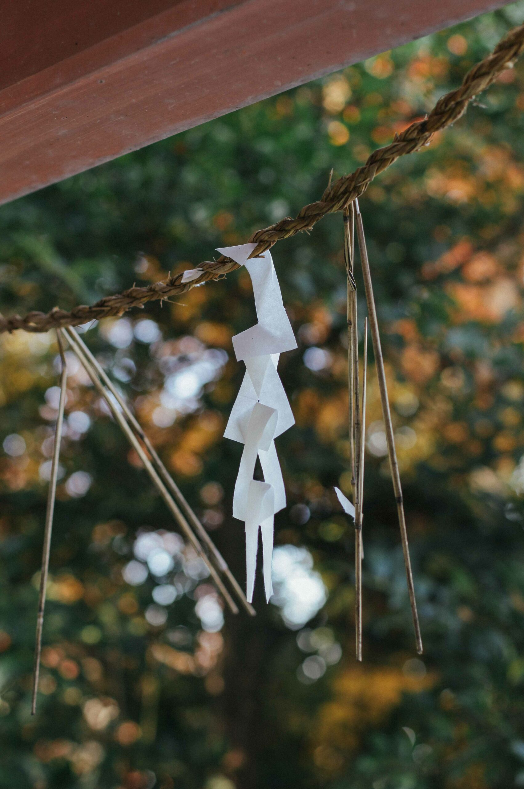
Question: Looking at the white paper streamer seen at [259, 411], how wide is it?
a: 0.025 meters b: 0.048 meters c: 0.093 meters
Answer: b

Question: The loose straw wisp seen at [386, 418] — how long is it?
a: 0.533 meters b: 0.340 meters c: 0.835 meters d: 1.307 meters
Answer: b

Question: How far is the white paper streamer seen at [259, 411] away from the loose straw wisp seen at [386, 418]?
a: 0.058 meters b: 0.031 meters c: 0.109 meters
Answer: c

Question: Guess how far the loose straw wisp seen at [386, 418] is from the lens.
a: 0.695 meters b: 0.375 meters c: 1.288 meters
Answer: a

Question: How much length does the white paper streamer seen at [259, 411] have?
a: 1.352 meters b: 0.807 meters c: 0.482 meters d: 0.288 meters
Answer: d

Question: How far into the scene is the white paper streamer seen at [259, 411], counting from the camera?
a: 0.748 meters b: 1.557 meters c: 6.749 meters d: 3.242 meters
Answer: a

